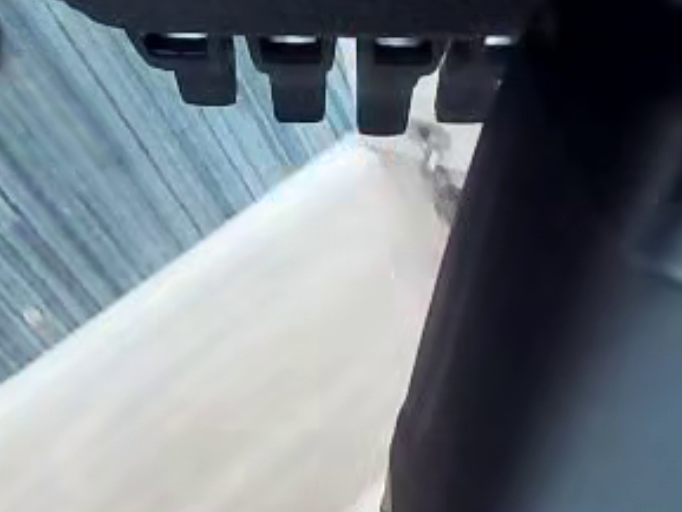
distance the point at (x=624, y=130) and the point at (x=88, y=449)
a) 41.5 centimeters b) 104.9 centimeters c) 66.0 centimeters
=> c)
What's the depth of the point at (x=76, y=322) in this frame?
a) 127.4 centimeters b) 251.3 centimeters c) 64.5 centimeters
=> c)
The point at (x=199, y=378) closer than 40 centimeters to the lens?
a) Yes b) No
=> b)
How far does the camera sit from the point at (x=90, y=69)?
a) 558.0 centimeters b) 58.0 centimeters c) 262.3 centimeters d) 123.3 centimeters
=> b)
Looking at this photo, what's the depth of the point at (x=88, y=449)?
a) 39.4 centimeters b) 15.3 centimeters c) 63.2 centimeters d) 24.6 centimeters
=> c)
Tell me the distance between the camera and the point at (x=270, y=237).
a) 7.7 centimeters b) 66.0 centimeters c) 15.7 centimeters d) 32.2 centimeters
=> b)
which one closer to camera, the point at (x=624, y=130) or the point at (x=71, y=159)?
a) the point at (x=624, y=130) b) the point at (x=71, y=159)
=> a)
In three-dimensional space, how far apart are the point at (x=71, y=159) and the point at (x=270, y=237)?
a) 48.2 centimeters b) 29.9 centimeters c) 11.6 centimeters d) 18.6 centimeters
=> d)
